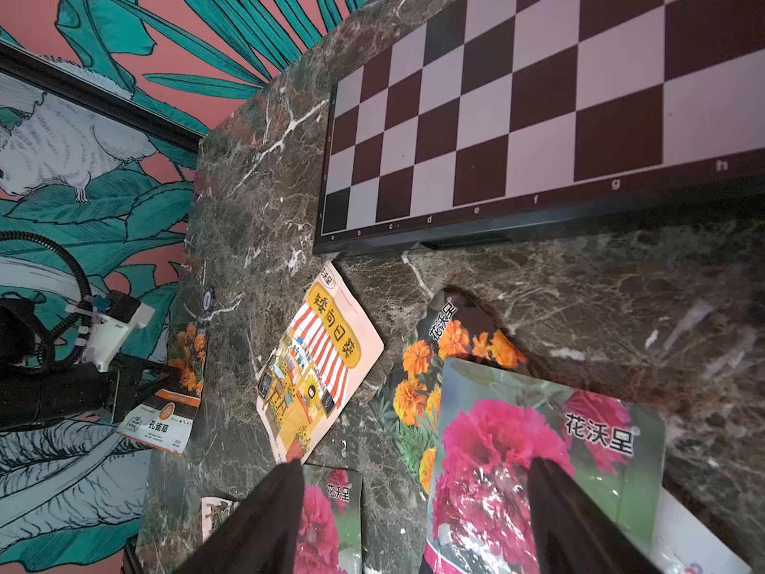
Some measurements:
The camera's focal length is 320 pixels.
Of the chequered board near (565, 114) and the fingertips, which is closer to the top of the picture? The chequered board near (565, 114) is closer to the top edge than the fingertips.
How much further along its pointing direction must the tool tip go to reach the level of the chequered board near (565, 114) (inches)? Along the tool axis, the chequered board near (565, 114) sits beyond the tool tip by 4.2 inches.
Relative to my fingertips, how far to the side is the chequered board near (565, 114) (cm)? The lateral shift required before the jaws line up with the chequered board near (565, 114) is 7.2 centimeters to the right.
